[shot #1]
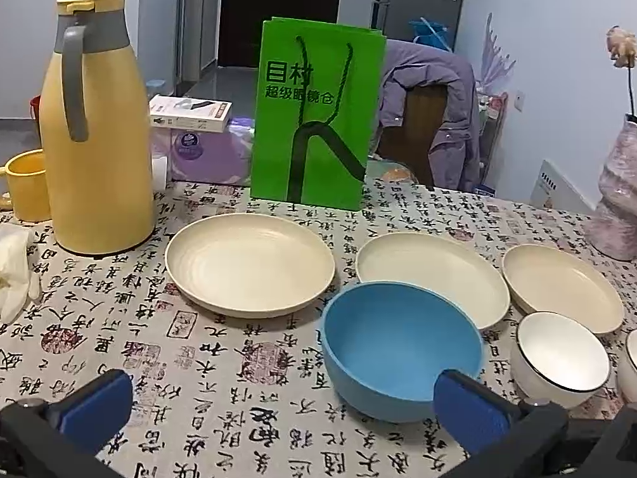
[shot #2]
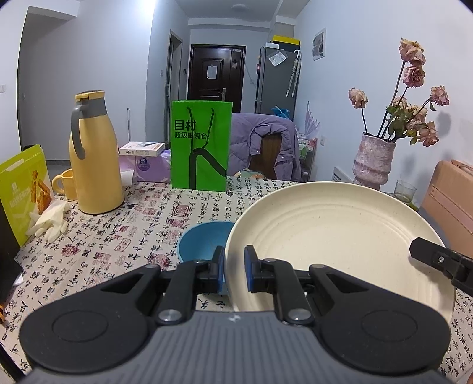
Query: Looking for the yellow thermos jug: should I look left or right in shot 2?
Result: left
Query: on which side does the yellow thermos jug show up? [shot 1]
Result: left
